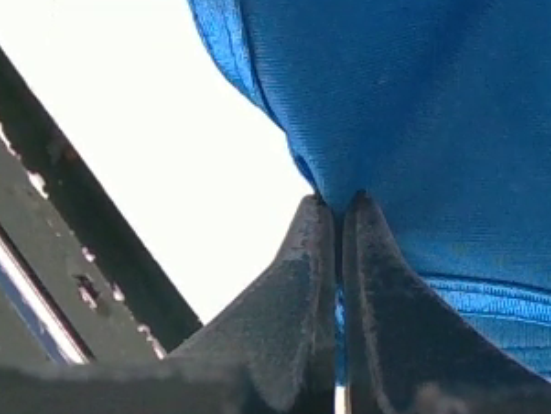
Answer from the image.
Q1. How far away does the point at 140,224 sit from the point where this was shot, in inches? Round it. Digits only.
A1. 10

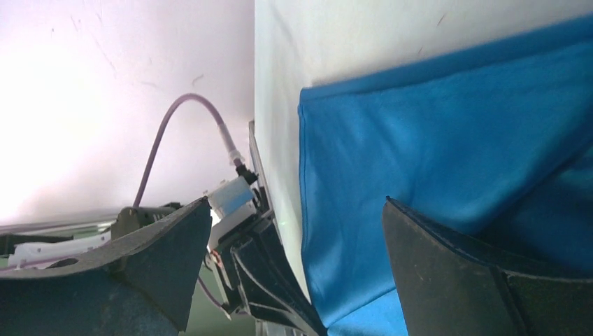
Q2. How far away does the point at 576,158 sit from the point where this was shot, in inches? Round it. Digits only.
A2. 3

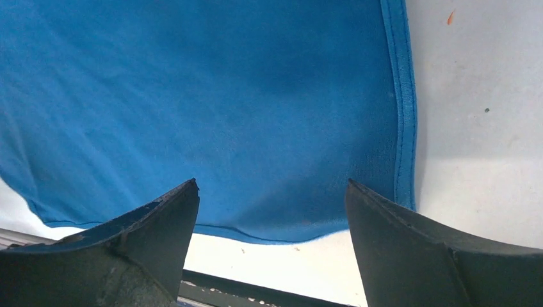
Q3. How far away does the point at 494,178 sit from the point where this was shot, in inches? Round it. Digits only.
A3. 5

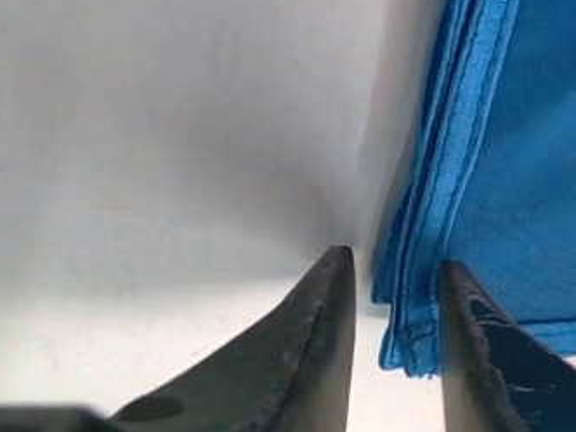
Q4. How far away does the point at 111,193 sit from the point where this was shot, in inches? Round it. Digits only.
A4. 5

